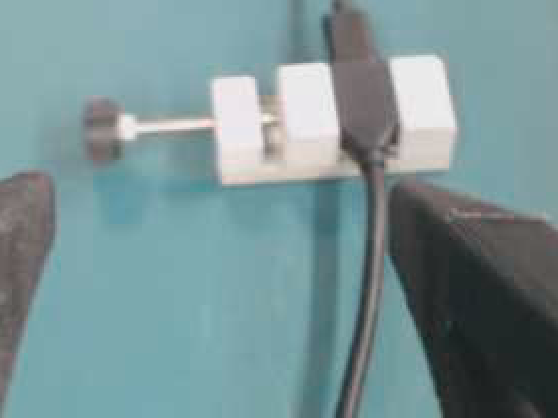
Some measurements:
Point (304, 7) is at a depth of 383 mm.
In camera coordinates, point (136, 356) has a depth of 328 mm.
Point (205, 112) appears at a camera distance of 368 mm.
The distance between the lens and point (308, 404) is 324 mm.
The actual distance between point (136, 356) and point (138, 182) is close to 51 mm.
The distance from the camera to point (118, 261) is 340 mm.
